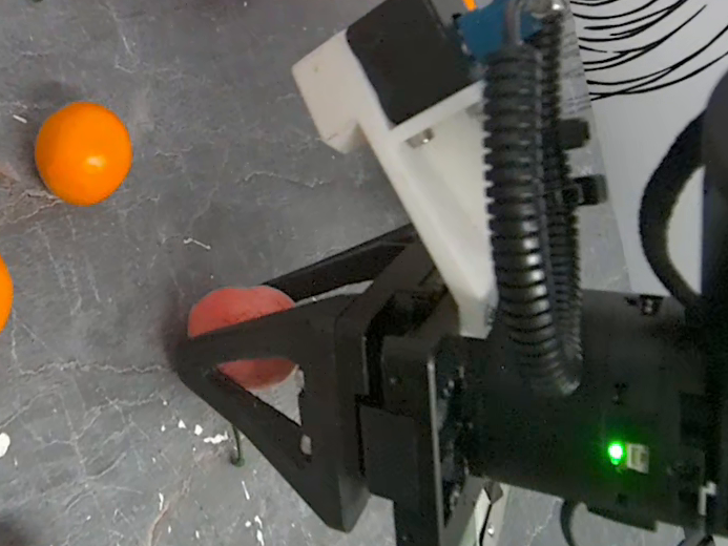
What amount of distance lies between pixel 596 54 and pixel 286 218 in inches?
21.83

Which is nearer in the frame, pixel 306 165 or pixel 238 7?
pixel 238 7

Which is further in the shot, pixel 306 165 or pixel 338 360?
pixel 306 165

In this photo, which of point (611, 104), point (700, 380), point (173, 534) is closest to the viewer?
point (700, 380)

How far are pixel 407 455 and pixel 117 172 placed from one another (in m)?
0.119

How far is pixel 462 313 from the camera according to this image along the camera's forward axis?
0.729 ft

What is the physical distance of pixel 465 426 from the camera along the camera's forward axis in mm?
226

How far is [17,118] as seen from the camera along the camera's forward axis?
0.727 ft

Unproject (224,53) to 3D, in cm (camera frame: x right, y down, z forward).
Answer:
(-6.4, -9.6, 32.1)

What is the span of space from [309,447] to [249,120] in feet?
0.497

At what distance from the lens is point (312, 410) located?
0.225 m

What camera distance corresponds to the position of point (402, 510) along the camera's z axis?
0.708 feet

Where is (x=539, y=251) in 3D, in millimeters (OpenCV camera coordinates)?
(32, -5, 161)

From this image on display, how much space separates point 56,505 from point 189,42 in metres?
0.189

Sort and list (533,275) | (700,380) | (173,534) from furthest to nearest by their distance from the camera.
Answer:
(173,534)
(700,380)
(533,275)

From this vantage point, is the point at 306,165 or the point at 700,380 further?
the point at 306,165

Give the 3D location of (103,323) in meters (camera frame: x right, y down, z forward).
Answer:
(-0.093, 0.018, 0.244)

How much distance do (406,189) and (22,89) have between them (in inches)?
5.28

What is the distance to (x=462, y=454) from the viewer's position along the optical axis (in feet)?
0.749

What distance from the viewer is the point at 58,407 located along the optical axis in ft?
0.734

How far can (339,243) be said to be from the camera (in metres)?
0.376

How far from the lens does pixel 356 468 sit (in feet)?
0.740
